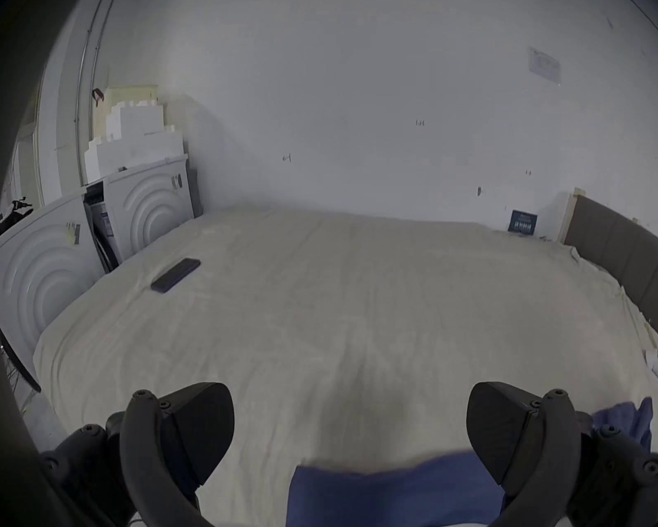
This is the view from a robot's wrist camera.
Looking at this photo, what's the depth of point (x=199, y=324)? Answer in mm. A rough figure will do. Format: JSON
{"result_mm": 443}

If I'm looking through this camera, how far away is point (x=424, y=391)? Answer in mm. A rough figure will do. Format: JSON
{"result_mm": 313}

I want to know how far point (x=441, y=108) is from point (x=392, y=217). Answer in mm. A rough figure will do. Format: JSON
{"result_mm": 608}

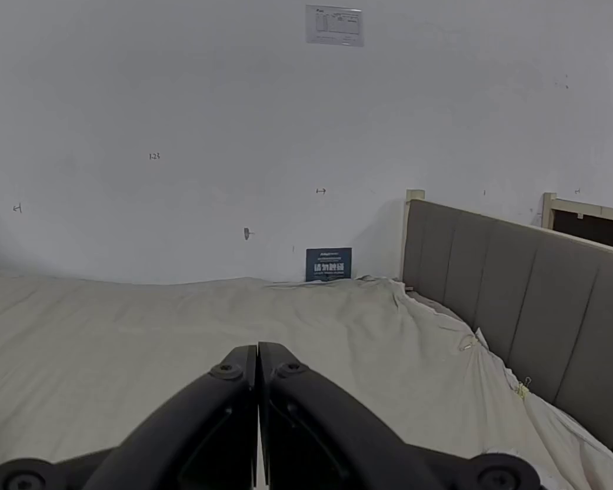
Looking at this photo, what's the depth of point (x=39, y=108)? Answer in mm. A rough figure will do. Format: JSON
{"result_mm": 960}

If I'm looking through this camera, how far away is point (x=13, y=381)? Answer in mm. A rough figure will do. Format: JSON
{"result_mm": 466}

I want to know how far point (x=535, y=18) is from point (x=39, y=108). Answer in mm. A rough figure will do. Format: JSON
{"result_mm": 2397}

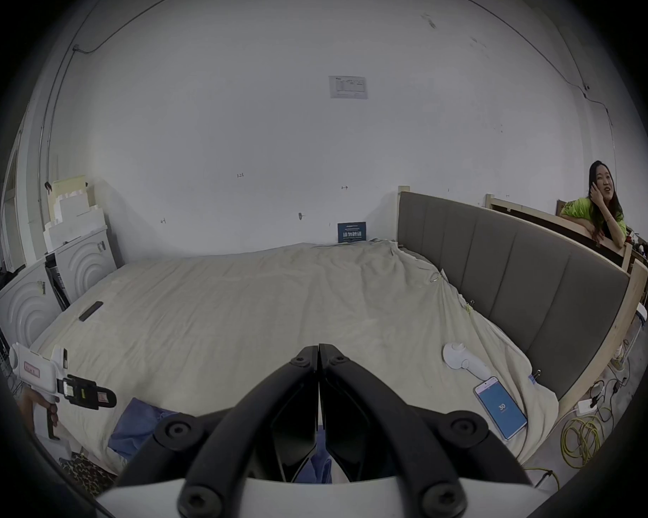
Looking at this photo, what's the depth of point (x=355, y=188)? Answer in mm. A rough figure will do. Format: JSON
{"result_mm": 1158}

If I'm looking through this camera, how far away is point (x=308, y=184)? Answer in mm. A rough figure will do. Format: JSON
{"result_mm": 1129}

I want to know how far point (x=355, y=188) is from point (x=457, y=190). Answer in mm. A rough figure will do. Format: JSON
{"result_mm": 773}

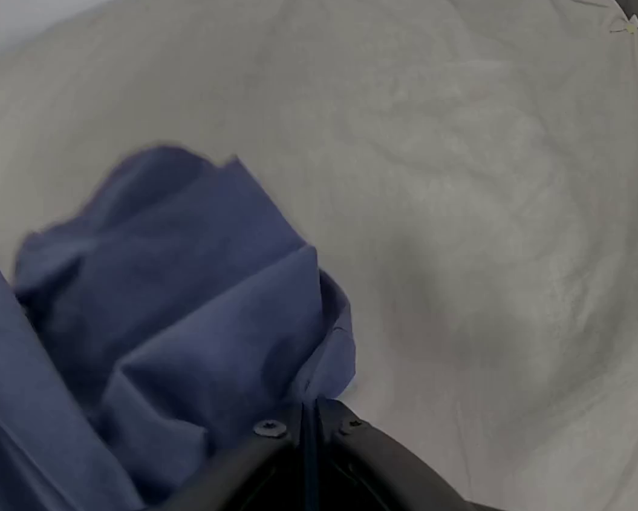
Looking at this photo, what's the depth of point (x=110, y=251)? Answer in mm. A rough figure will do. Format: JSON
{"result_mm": 169}

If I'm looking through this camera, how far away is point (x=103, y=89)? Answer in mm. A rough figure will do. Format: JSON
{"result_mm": 280}

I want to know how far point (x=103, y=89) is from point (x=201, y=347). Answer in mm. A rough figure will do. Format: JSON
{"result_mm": 305}

